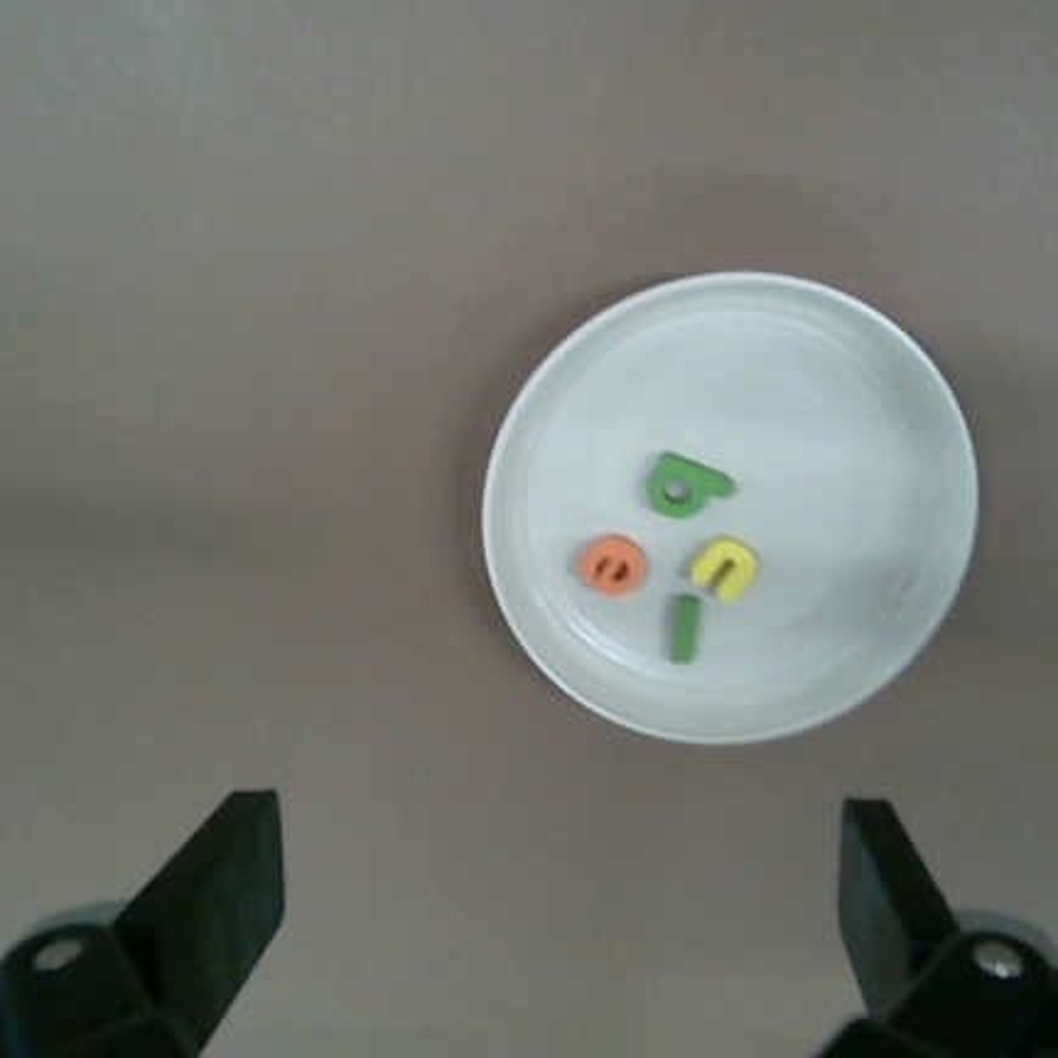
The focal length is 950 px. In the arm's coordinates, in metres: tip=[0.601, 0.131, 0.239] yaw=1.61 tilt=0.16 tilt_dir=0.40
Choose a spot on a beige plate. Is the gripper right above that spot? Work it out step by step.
Beige plate: pixel (857, 433)
Spot straight below the gripper: (566, 469)
Gap right in the picture: about 0.121 m
Gap up in the picture: about 0.011 m
Picture right, in the arm's axes = (cos(yaw), sin(yaw)) = (cos(1.61), sin(1.61)) = (-0.039, 0.999)
Picture up, in the arm's axes = (-sin(yaw), cos(yaw)) = (-0.999, -0.039)
Move = gap right * picture right + gap up * picture up = 0.121 * (-0.039, 0.999) + 0.011 * (-0.999, -0.039) = (-0.016, 0.120) m
Goal = tip + move = (0.601, 0.131) + (-0.016, 0.120) = (0.585, 0.251) m
Length of the move = sqrt((-0.016)^2 + 0.120^2) = 0.121 m
Lined up (within 0.02 m)? 0.121 >= 0.02, so no
